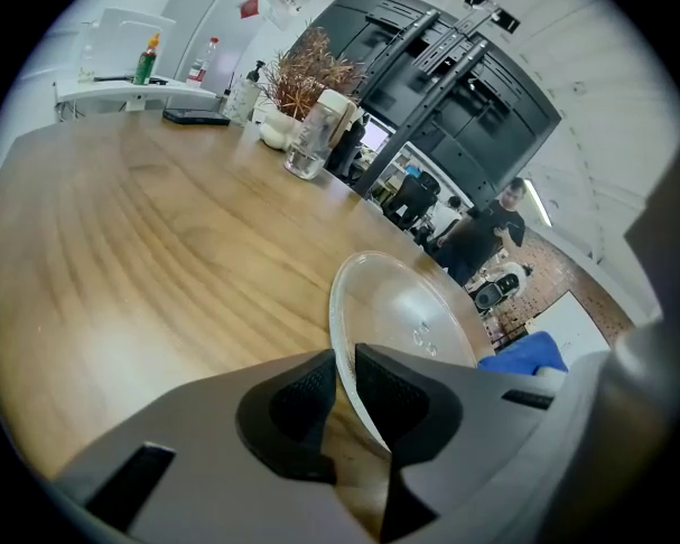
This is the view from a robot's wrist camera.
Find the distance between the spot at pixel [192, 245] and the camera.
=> 0.102 m
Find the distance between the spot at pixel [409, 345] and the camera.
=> 0.156 m
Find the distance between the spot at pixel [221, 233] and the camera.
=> 0.124 m
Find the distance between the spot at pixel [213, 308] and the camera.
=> 0.090 m
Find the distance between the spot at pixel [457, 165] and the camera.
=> 0.498 m
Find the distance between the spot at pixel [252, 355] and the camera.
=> 0.088 m
